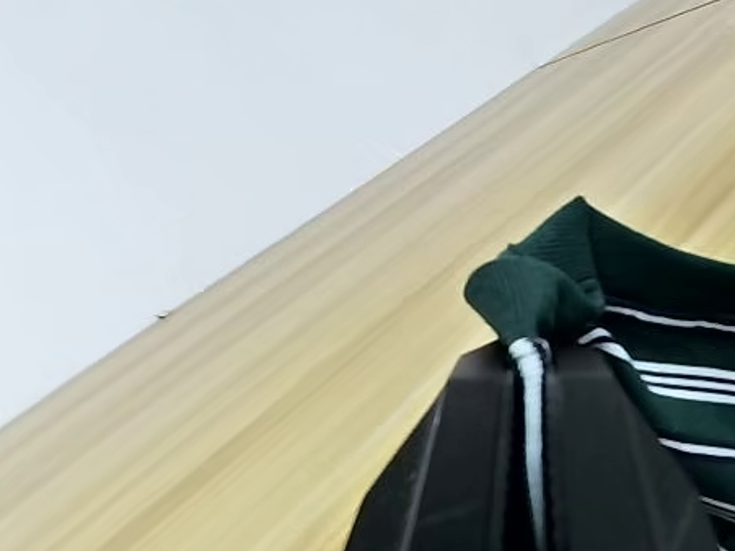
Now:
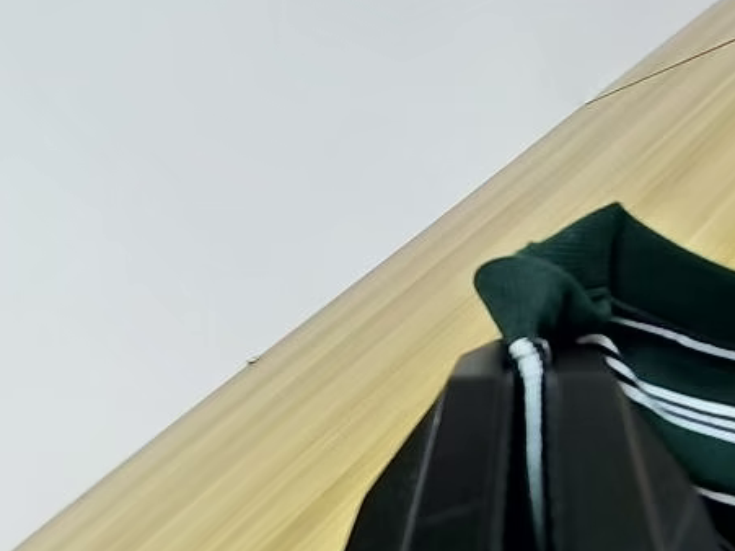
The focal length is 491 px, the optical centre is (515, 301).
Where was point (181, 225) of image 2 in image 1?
[86, 159]
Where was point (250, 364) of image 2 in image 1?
[160, 318]
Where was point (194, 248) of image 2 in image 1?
[101, 185]
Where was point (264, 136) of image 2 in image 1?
[185, 65]
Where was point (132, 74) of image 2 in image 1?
out of view
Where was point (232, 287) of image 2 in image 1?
[145, 231]
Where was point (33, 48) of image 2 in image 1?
out of view
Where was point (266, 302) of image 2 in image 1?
[184, 250]
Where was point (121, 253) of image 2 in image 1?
[16, 186]
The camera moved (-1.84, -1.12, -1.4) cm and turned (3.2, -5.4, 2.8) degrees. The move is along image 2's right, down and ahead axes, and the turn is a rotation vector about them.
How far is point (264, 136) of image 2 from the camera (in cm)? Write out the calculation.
Match in image 1: (185, 65)
Lens distortion: small
Without the rotation = (185, 65) rotated by (-3.2, 5.4, -2.8) degrees = (245, 124)
Shift in x = 245 - 264 = -19 px
Pixels from centre = 245 - 515 = -270 px
Depth = (focal length * move right - pixels from centre * move ahead) / shift = (491 * (-1.84) - (-270) * (-1.4)) / (-19) = (-903.44 - 378) / (-19) = -1281.44 / (-19) = 67.4 cm
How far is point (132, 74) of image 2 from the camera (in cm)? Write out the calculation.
Match in image 1: out of view, so can't triangulate
Estimated depth: about 58.5 cm
